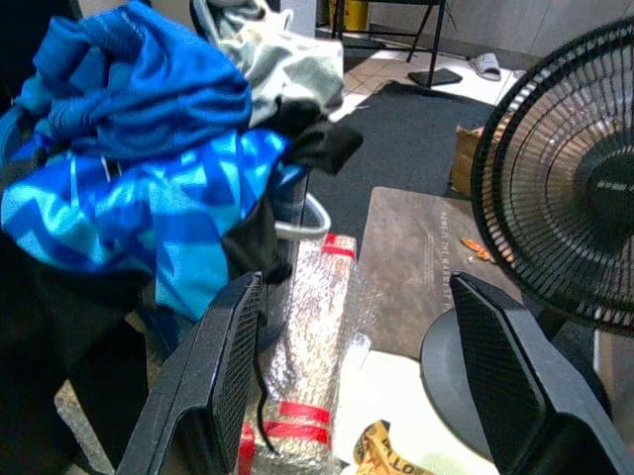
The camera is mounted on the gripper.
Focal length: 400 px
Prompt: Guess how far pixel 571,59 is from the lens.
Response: Approximately 43.7 cm

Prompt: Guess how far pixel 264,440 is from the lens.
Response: Approximately 48.5 cm

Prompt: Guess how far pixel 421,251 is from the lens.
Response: Approximately 106.3 cm

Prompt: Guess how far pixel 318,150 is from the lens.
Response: Approximately 34.7 cm

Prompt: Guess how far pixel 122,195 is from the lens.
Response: Approximately 28.4 cm

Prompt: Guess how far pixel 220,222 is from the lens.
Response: Approximately 28.1 cm

